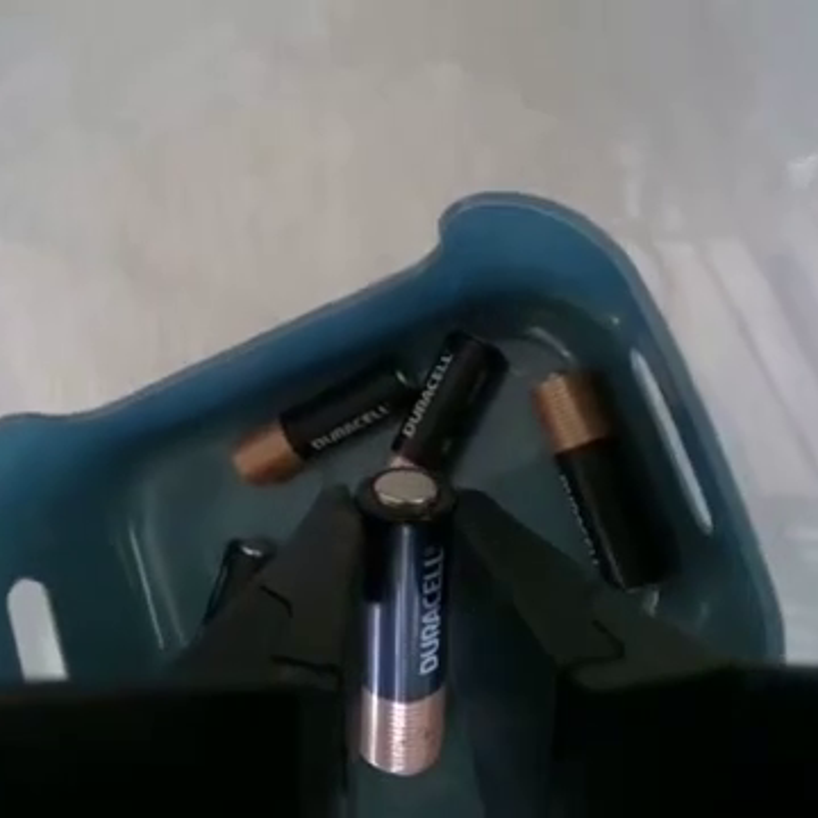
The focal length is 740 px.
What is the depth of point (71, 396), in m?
0.230
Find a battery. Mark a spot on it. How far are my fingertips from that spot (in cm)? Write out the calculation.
Where the fingertips would meet: at (401, 531), depth ≈ 10.9 cm
Battery: at (405, 501), depth ≈ 9.7 cm
Ahead = object depth − fingertip depth = 9.7 − 10.9 = -1.2 cm
Right of the fingertips ≈ -0.1 cm
Down from the fingertips ≈ -0.6 cm
Distance = √(ahead² + right² + down²) = √((-1.2)² + (-0.1)² + (-0.6)²) = 1.3 cm
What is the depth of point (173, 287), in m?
0.219
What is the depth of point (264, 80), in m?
0.212
